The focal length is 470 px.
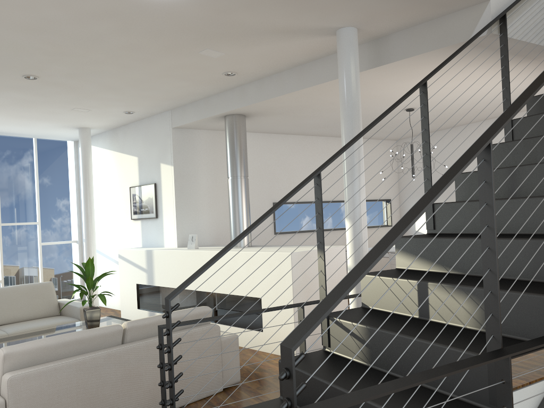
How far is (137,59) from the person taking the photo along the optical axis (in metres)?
3.65

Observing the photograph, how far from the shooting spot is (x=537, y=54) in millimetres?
3369

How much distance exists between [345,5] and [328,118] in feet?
7.75

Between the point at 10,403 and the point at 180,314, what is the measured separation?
3.37ft

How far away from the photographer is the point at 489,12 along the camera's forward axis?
9.55 ft

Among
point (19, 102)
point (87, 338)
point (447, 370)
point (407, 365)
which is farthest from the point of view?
point (19, 102)

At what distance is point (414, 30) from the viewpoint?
10.7 ft

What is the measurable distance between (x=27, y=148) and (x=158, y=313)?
328 cm

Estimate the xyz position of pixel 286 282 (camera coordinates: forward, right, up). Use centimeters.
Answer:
(378, 11, -53)

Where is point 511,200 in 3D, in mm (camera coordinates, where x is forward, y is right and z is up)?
(2145, 1092, 74)

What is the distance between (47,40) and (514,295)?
3196 millimetres

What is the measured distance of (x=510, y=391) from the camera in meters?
1.33

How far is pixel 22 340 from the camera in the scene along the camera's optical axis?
11.8 ft

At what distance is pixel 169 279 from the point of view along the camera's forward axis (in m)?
4.90

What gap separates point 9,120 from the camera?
5.45 meters

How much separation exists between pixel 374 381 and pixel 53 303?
414 cm

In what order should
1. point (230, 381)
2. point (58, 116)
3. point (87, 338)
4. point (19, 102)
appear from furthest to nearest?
point (58, 116) > point (19, 102) > point (230, 381) > point (87, 338)

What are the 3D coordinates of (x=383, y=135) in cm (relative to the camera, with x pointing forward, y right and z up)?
(657, 156, 112)

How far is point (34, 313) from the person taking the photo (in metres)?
4.74

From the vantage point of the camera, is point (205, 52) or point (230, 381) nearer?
point (230, 381)

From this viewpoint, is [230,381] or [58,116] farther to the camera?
[58,116]

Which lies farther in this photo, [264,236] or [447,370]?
[264,236]

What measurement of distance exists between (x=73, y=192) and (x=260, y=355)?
14.7ft
